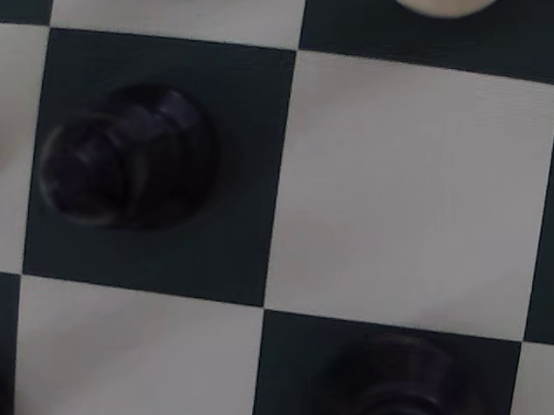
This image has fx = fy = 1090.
Find the depth of the spot at pixel (142, 405). Roughly is fine.
~158 mm.
How far is the spot at pixel (280, 1) from me, looking through this camera? Roughly is fine.
~151 mm.
How far from the camera would you say the spot at pixel (430, 148) is? Roughly is fine.
~151 mm.
